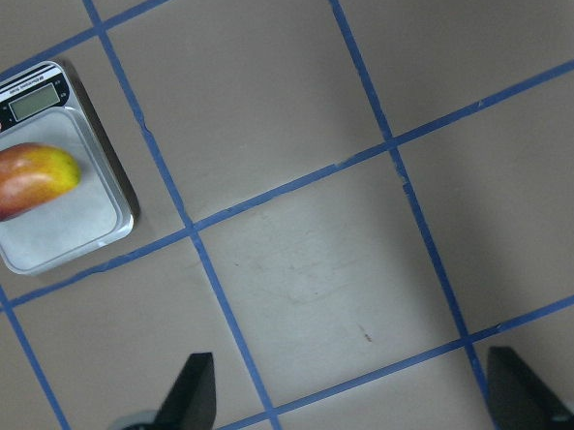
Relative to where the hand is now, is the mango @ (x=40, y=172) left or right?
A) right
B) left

B

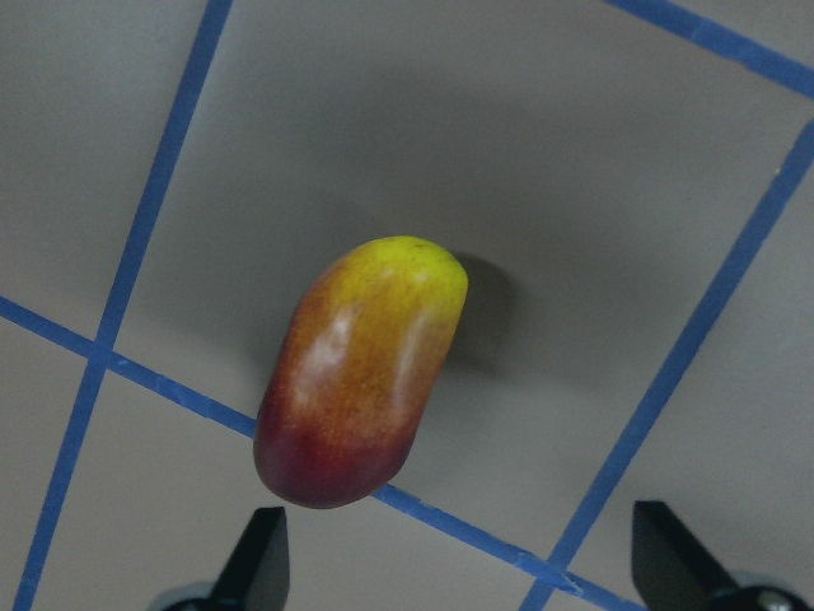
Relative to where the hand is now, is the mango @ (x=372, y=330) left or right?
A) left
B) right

A

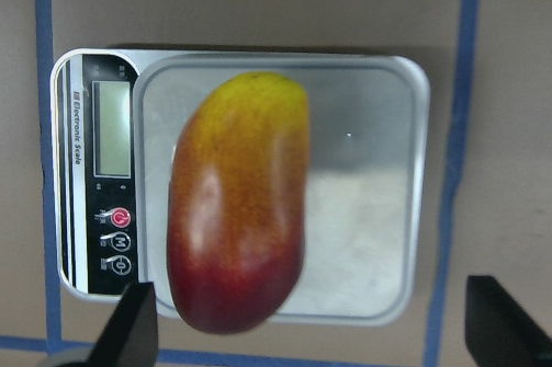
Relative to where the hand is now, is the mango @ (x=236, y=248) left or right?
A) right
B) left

B

